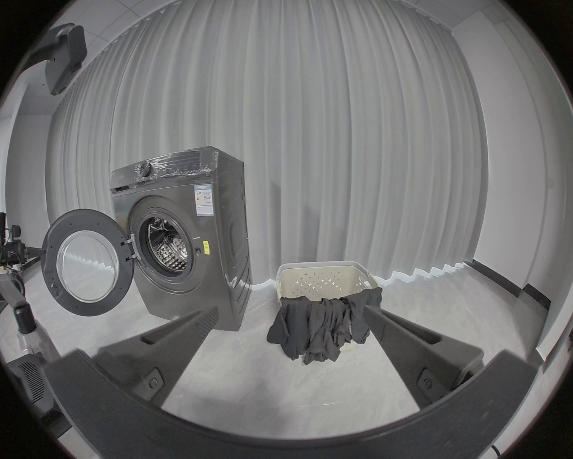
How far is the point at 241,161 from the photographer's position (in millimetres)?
810

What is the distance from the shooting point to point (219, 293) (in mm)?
612

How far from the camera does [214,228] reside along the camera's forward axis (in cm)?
53.4

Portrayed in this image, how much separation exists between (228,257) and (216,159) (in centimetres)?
38.5

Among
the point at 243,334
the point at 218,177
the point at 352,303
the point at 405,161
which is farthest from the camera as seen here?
the point at 405,161

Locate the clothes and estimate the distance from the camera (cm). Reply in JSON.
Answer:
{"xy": [321, 326], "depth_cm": 46.2}

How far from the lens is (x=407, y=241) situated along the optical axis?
1.003 meters

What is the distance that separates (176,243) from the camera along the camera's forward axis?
2.730 ft

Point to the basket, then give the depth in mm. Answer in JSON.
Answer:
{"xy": [325, 278], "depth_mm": 728}

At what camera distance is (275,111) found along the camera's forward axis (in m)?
0.780

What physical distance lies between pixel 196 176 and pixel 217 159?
0.094m

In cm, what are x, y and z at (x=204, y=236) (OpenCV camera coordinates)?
(-31.0, 2.8, 54.3)

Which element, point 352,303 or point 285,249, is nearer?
point 352,303

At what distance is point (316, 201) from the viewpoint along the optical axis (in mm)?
918

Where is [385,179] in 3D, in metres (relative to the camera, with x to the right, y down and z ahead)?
(0.624, -0.319, 0.861)

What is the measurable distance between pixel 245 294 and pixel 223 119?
109.2 centimetres

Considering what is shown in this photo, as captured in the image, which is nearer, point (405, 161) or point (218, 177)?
point (218, 177)

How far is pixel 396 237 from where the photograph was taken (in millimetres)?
963

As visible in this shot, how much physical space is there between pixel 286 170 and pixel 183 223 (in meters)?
0.609
